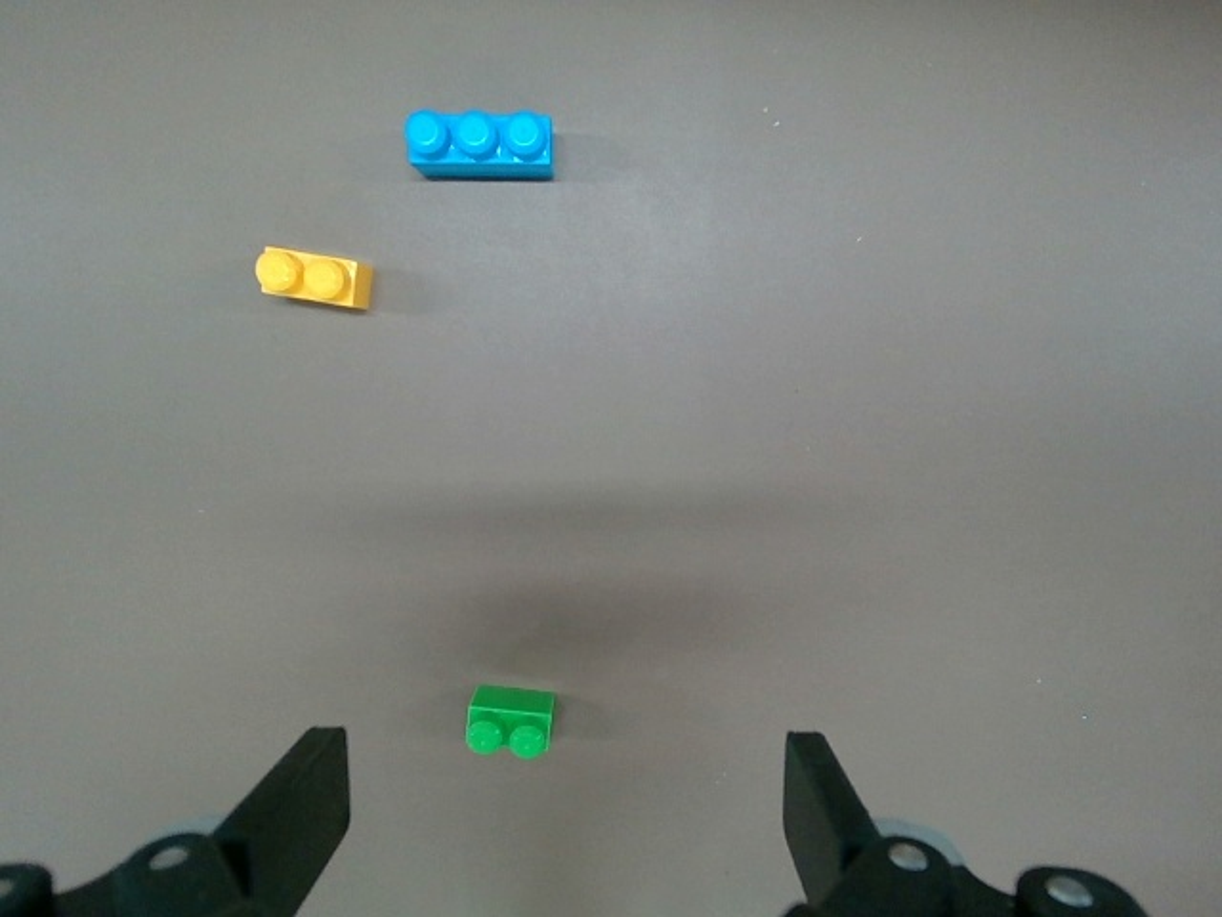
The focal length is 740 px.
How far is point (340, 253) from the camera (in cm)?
53.1
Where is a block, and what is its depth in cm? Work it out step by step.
Location: (472, 144)
Edge pixels: (407, 143), (550, 146)
Span in pixels = sqrt((550 - 407)^2 + (146 - 143)^2) = 143 px
Physical span ≈ 9.2 cm
Depth = focal length * physical span / span in pixels = 740 * 9.2 / 143 = 47.6 cm
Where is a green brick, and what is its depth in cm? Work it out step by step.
Location: (510, 717)
Edge pixels: (469, 718), (551, 726)
Span in pixels = sqrt((551 - 469)^2 + (726 - 718)^2) = 82 px
Physical span ≈ 6.2 cm
Depth = focal length * physical span / span in pixels = 740 * 6.2 / 82 = 56.0 cm
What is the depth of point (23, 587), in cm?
56.7
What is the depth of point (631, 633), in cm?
58.3
